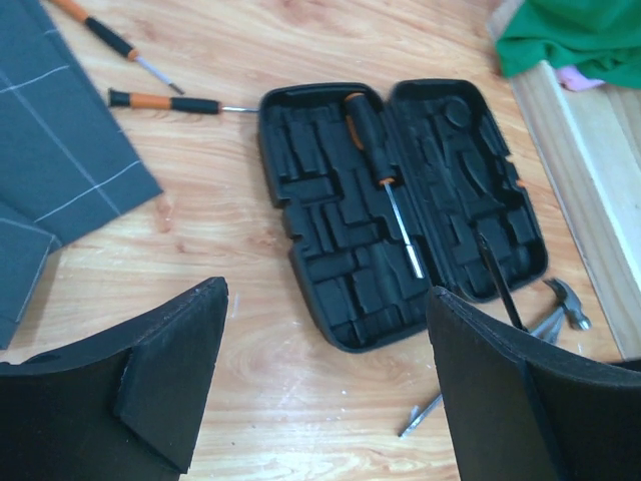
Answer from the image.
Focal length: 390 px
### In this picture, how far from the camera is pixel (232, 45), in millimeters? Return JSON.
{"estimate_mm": 393}

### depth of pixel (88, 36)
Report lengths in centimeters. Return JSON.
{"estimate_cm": 33.8}

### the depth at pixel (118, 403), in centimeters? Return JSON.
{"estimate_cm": 7.5}

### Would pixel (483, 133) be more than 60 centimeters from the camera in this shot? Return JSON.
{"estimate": false}

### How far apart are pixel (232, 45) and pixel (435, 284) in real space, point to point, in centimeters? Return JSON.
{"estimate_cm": 31.5}

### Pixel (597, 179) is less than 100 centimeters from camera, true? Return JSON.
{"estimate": true}

